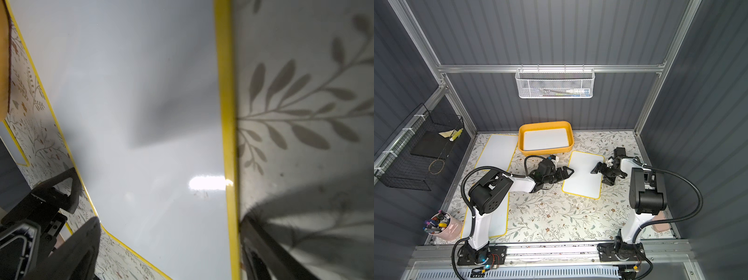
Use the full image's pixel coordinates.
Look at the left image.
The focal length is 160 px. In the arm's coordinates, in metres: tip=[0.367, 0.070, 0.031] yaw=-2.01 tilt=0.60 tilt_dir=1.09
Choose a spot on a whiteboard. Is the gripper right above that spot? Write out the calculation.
Whiteboard: pixel (148, 96)
Where the gripper would land: (191, 199)
Error right in the image ≈ -0.034 m
Error up in the image ≈ 0.066 m
Image right, in the arm's axes = (cos(yaw), sin(yaw)) = (cos(-2.01), sin(-2.01)) = (-0.425, -0.905)
Image up, in the arm's axes = (-sin(yaw), cos(yaw)) = (0.905, -0.425)
Move = error right * image right + error up * image up = -0.034 * (-0.425, -0.905) + 0.066 * (0.905, -0.425) = (0.074, 0.003) m
Target = tip + move = (0.367, 0.070) + (0.074, 0.003) = (0.441, 0.073) m
Length of the move = sqrt(0.074^2 + 0.003^2) = 0.074 m
Lined up (within 0.02 m)? 0.074 >= 0.02, so no
